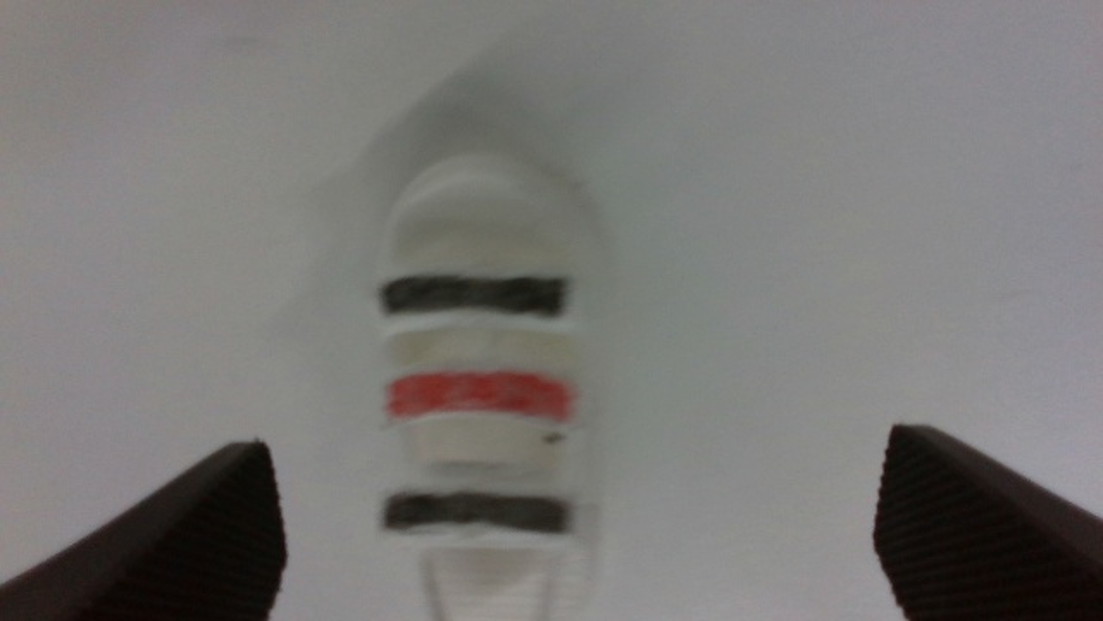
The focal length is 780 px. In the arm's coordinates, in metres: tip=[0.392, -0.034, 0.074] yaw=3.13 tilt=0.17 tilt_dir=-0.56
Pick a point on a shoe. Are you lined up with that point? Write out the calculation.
Shoe: at (478, 397)
Going straight down, the gripper lands at: (626, 342)
Error right in the image ≈ -0.028 m
Error up in the image ≈ 0.001 m
Image right, in the arm's axes = (cos(yaw), sin(yaw)) = (cos(3.13), sin(3.13)) = (-1.000, 0.012)
Image up, in the arm's axes = (-sin(yaw), cos(yaw)) = (-0.012, -1.000)
Move = error right × image right + error up × image up = -0.028 × (-1.000, 0.012) + 0.001 × (-0.012, -1.000) = (0.028, -0.001) m
Target = tip + move = (0.392, -0.034) + (0.028, -0.001) = (0.420, -0.035) m
Length of the move = √(0.028² + (-0.001)²) = 0.028 m
Lined up (within 0.02 m)? 0.028 ≥ 0.02, so no
